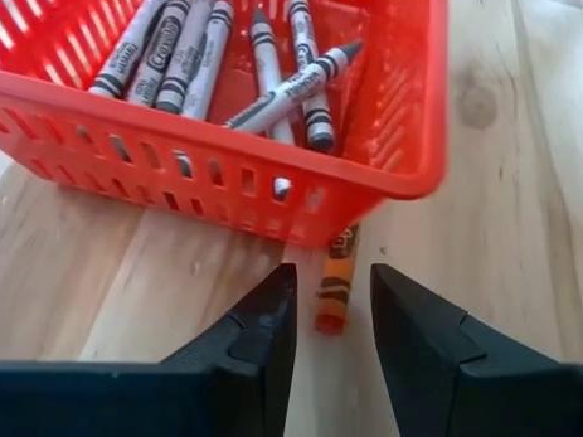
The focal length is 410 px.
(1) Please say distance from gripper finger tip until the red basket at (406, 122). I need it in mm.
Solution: 45
